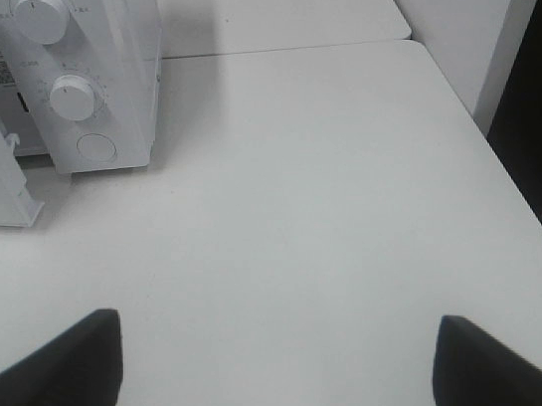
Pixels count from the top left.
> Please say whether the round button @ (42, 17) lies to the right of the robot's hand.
no
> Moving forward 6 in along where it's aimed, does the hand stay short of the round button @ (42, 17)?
yes
